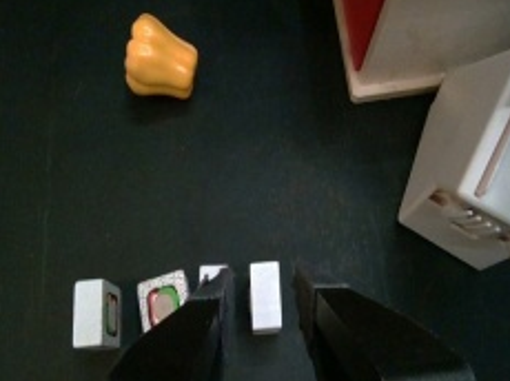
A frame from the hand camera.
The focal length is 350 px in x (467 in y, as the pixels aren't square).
The pepper — how wide is it in reality? No need to be exact. For the pepper, the width is 58 mm.
Need depth of the roll from the camera. No need to be exact. The image puts the roll at a depth of 267 mm.
How far is the pepper from where the picture was taken? No need to be exact. The distance from the camera to the pepper is 297 mm.
